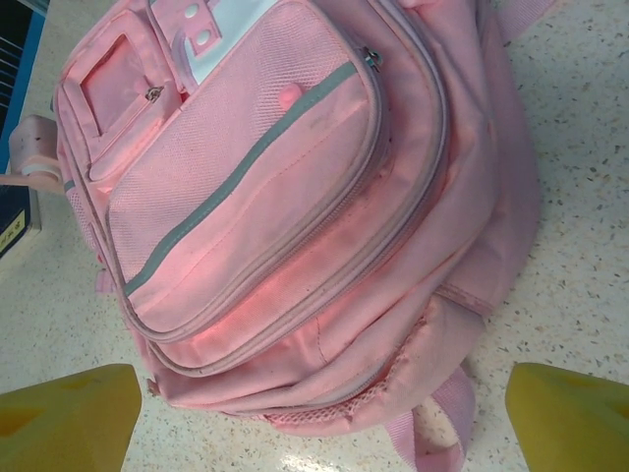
Would you need to slide right to line up with the bag at (286, 206)? Reply YES or NO.
NO
i need the depth for the bag at (286, 206)
I need it in m. Roughly is fine.
0.20
